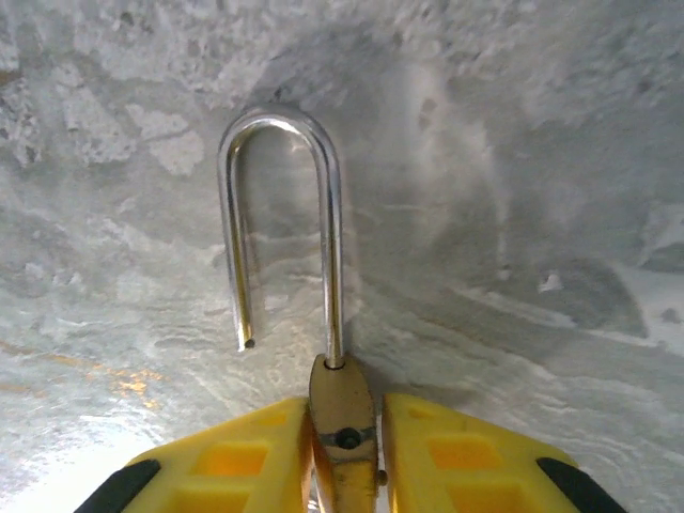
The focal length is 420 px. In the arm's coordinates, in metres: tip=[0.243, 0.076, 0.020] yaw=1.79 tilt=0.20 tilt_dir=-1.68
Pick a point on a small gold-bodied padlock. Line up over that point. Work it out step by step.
Small gold-bodied padlock: pixel (342, 397)
Where the gripper would land: (348, 414)
Offset right in the picture ≈ 0.000 m
Offset up in the picture ≈ 0.010 m
Picture right, in the arm's axes = (cos(yaw), sin(yaw)) = (cos(1.79), sin(1.79)) = (-0.217, 0.976)
Picture up, in the arm's axes = (-sin(yaw), cos(yaw)) = (-0.976, -0.217)
Move = offset right · picture right + offset up · picture up = 0.000 · (-0.217, 0.976) + 0.010 · (-0.976, -0.217) = (-0.010, -0.002) m
Target = tip + move = (0.243, 0.076) + (-0.010, -0.002) = (0.233, 0.074) m
Length of the move = √((-0.010)² + (-0.002)²) = 0.010 m
Lined up already (within 0.02 m)? 0.010 < 0.02, so yes
